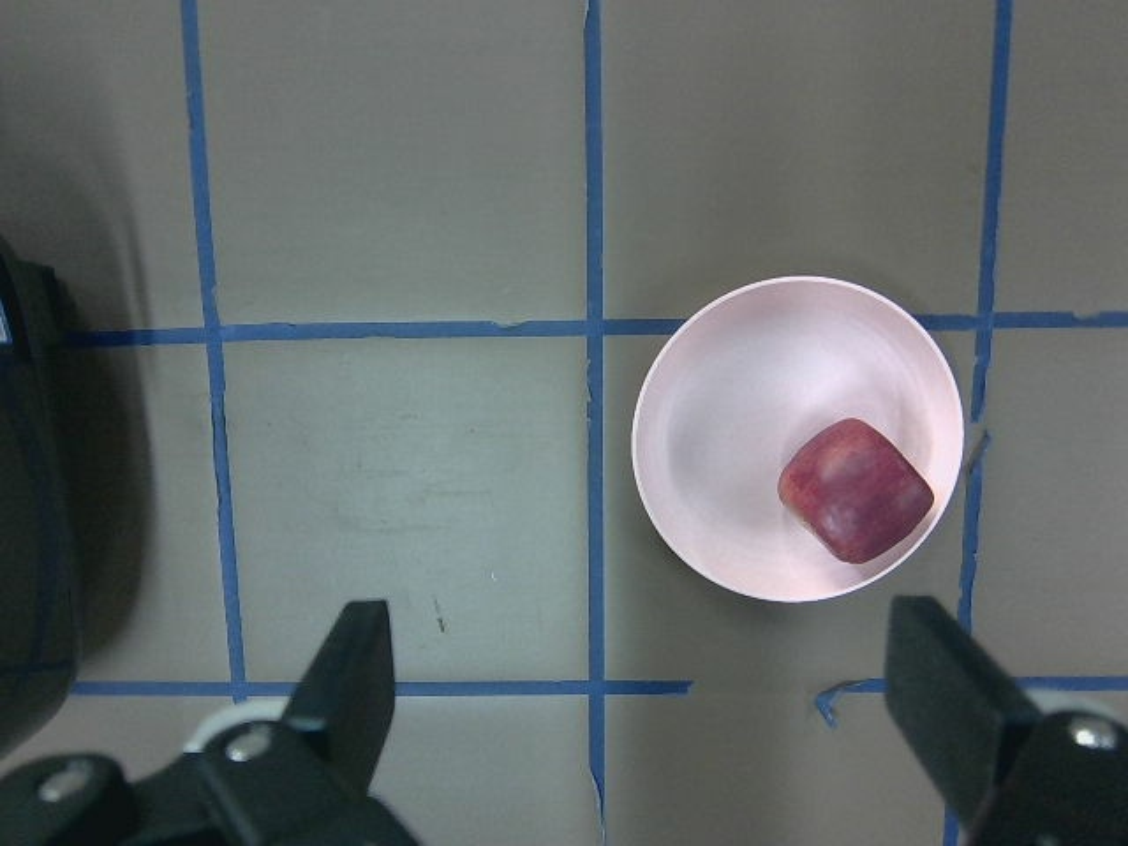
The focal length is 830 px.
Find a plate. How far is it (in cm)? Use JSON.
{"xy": [721, 425], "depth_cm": 51.4}
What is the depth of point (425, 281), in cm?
50.9
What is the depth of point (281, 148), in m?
0.499
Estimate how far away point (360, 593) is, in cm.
53.9
